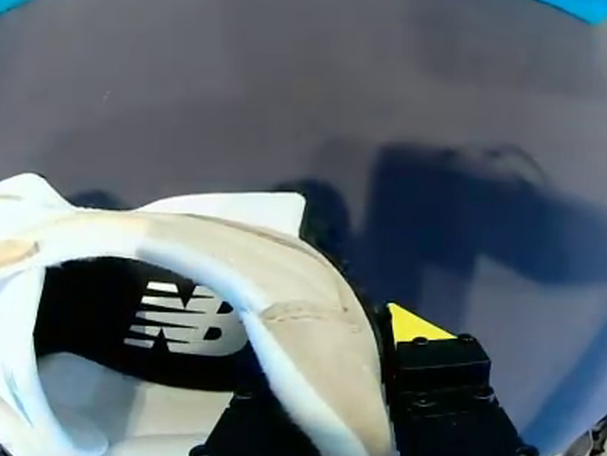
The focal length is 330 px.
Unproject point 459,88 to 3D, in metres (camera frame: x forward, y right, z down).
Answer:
(0.248, 0.138, -0.124)

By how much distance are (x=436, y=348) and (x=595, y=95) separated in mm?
440

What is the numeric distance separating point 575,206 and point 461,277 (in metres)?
0.177

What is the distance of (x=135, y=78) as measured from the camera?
0.718 feet

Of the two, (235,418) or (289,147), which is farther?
(289,147)

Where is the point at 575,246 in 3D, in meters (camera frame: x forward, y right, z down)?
(0.267, 0.295, 0.031)

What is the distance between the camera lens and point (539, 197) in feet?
0.850

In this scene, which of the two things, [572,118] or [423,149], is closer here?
[423,149]

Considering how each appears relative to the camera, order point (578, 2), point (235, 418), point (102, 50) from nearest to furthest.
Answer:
point (235, 418) → point (102, 50) → point (578, 2)

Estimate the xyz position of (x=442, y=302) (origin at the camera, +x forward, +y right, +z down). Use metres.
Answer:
(0.248, 0.113, 0.065)

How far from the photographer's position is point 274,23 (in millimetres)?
230

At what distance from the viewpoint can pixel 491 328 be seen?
25.4 centimetres

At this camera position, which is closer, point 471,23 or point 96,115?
point 96,115

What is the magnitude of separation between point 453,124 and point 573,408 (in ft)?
1.362

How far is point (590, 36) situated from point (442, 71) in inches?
12.93

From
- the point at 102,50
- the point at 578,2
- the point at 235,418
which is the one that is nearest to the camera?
the point at 235,418

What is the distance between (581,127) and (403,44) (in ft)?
0.819

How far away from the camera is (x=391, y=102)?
241 mm

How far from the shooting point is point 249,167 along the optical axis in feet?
0.756

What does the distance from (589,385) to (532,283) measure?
0.760ft

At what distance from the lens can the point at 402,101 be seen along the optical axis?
0.242m

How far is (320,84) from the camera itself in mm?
235

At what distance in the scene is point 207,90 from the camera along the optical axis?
0.226 meters
